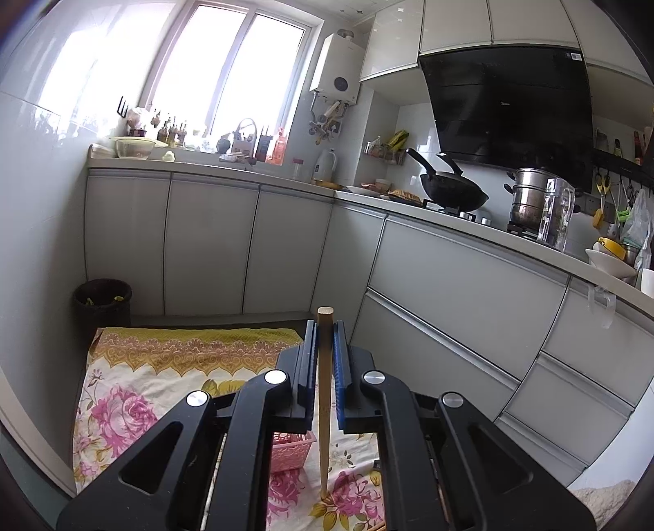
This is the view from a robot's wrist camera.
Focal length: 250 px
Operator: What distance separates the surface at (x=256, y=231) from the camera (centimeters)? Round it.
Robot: Approximately 112 centimeters.
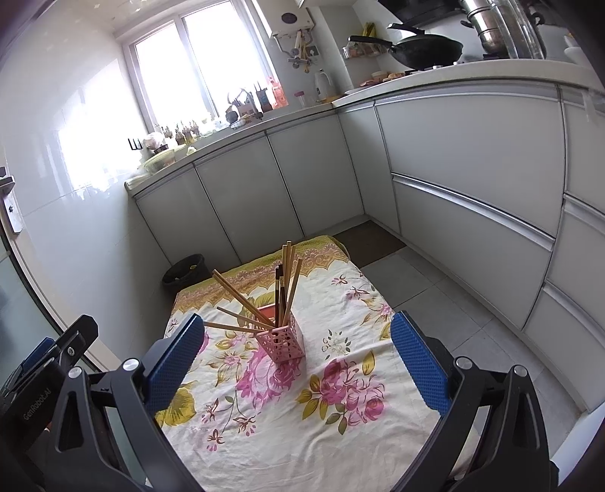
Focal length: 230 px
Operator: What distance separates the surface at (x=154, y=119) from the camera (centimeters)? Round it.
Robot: Approximately 139 centimeters.
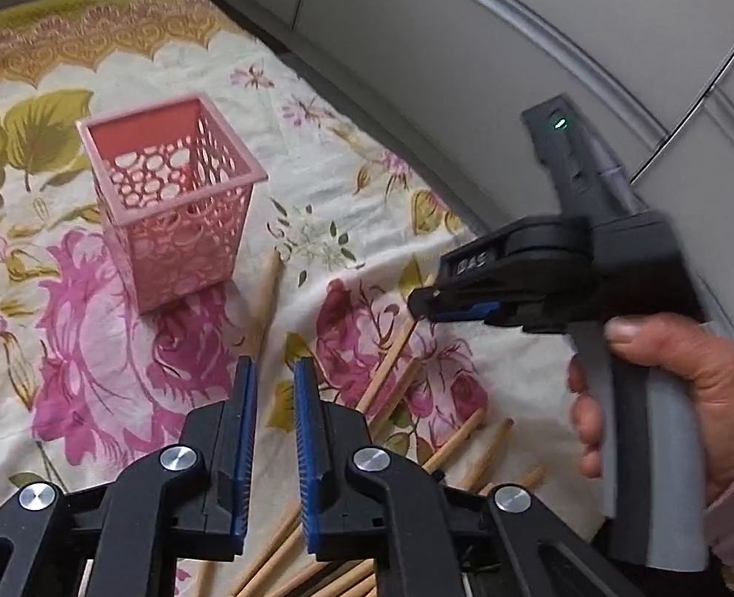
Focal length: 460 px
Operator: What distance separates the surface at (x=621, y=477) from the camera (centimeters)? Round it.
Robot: Approximately 15 centimeters.
